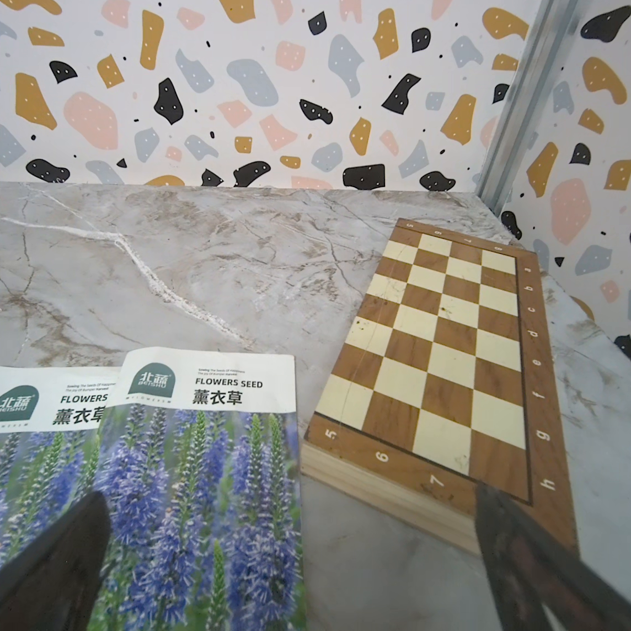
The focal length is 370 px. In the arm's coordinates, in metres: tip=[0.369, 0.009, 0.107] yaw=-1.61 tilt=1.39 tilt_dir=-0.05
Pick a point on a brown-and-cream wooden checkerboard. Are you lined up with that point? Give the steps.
Brown-and-cream wooden checkerboard: at (443, 353)
Spot straight below the gripper: (281, 626)
Gap right in the image ≈ 0.094 m
Gap up in the image ≈ 0.118 m
Image right, in the arm's axes = (cos(yaw), sin(yaw)) = (cos(-1.61), sin(-1.61)) = (-0.039, -0.999)
Image up, in the arm's axes = (-sin(yaw), cos(yaw)) = (0.999, -0.039)
Move = gap right * image right + gap up * image up = 0.094 * (-0.039, -0.999) + 0.118 * (0.999, -0.039) = (0.114, -0.099) m
New position = tip + move = (0.369, 0.009) + (0.114, -0.099) = (0.483, -0.090) m
Length of the move = sqrt(0.114^2 + (-0.099)^2) = 0.151 m
Lined up (within 0.02 m)? 0.151 >= 0.02, so no
